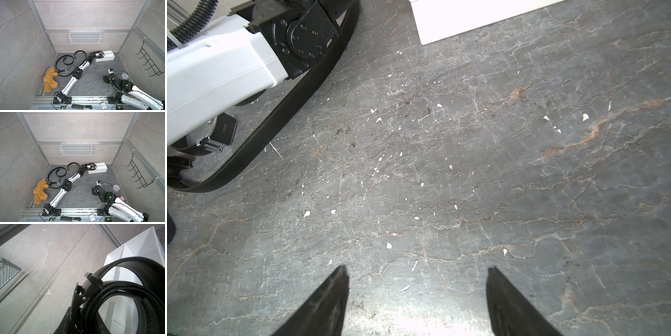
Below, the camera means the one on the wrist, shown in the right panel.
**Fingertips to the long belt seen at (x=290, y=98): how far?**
42.4 cm

